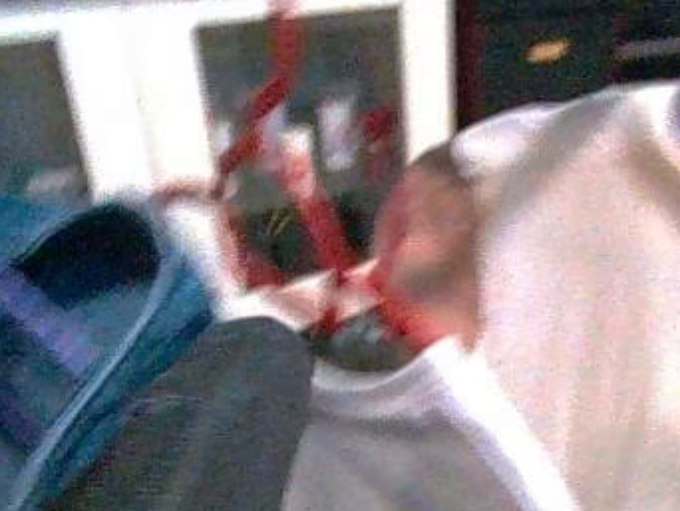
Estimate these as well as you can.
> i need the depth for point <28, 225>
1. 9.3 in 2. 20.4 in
1
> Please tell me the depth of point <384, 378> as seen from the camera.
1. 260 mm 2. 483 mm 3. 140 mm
1
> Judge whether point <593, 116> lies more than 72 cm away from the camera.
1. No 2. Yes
1
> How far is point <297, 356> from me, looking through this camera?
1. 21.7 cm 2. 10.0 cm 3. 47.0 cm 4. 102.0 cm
2
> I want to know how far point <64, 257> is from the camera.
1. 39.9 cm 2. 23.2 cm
2
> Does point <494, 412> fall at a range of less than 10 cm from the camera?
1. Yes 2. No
2
